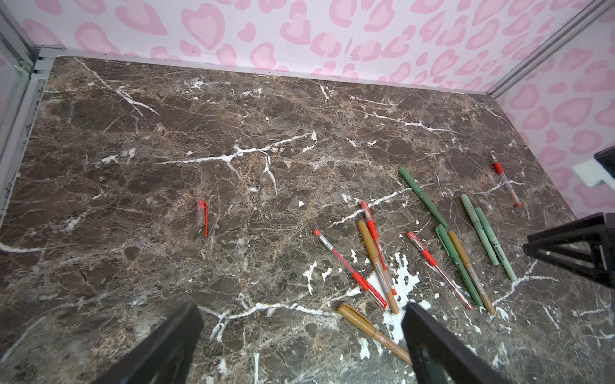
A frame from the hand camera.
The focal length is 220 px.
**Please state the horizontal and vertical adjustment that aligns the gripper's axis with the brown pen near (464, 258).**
right: 0.306 m, down: 0.190 m

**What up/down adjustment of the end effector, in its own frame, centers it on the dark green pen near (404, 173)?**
down: 0.081 m

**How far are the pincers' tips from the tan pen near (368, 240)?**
0.287 m

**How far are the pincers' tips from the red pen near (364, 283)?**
0.264 m

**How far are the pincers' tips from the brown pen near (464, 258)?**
0.431 m

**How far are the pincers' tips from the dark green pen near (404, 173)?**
0.422 m

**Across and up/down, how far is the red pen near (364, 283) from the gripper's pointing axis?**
right: 0.101 m, down: 0.174 m

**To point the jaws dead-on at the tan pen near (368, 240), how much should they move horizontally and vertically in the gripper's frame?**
right: 0.118 m, down: 0.140 m

